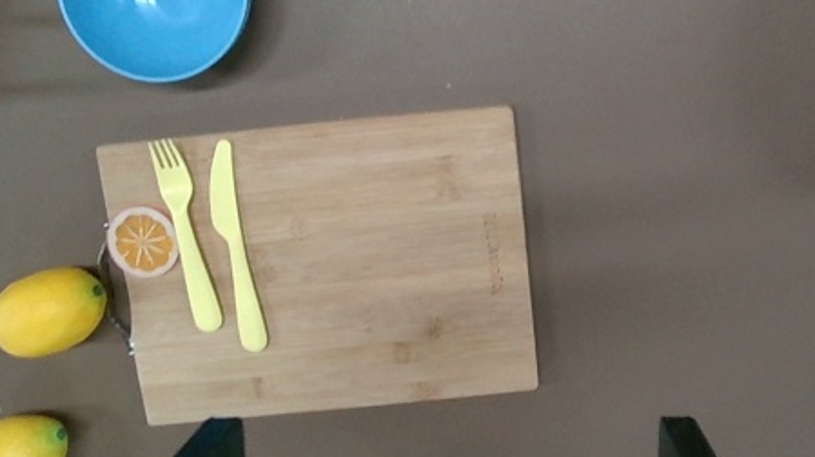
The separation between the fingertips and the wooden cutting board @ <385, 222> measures 40.7 centimeters.
